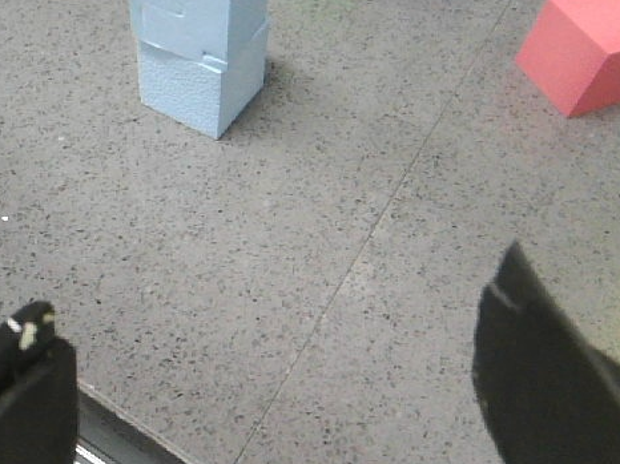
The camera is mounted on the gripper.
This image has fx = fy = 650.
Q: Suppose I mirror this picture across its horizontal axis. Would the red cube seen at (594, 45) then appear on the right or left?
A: right
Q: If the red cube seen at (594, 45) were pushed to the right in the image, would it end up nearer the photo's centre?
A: no
